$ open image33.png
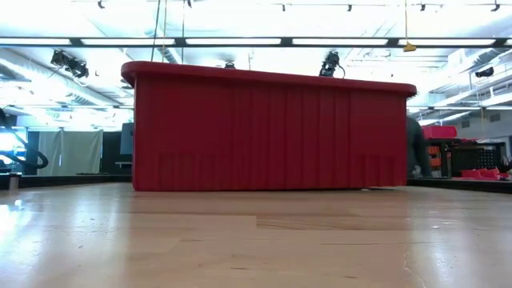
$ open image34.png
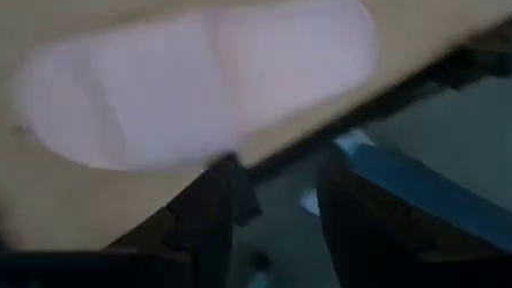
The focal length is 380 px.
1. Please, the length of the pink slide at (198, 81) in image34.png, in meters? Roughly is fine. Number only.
0.27
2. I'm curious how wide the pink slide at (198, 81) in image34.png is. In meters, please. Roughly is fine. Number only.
0.11
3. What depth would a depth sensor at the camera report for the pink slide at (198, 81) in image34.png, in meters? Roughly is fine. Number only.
0.28
